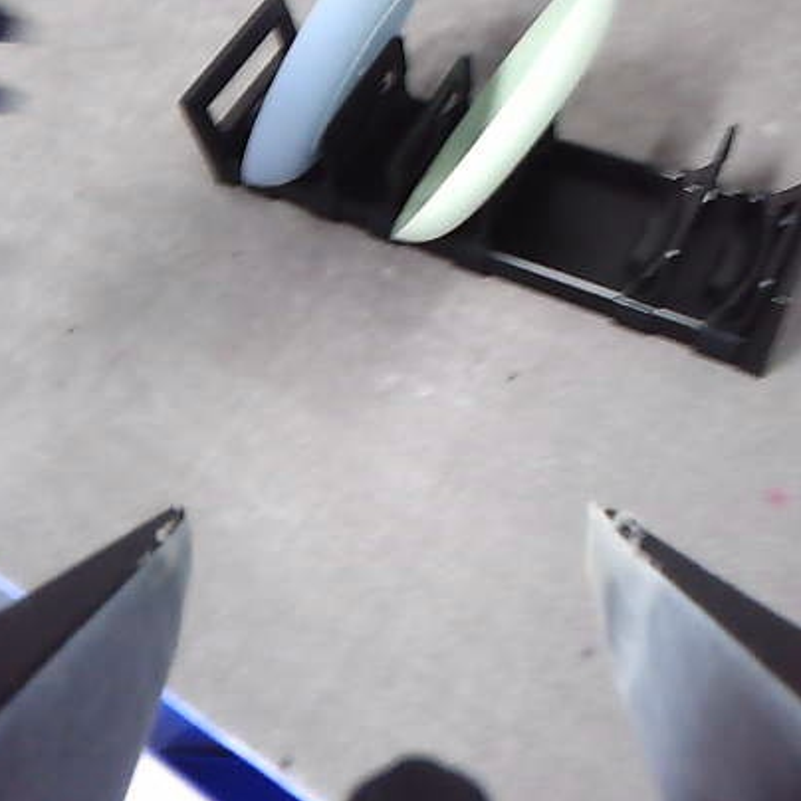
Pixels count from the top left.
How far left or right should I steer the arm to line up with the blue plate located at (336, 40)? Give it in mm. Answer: Compared with the fingertips, the blue plate located at (336, 40) sits off to the side by 37 mm left.
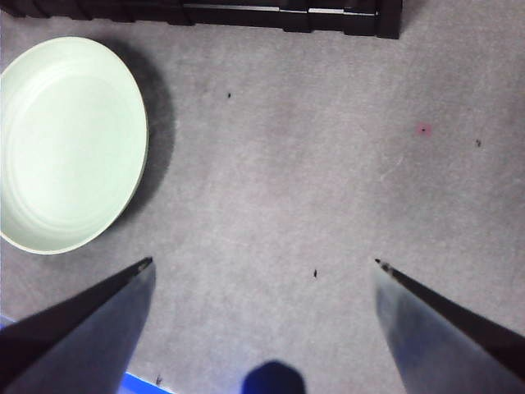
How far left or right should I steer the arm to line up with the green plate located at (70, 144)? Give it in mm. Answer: Compared with the fingertips, the green plate located at (70, 144) sits off to the side by 194 mm left.
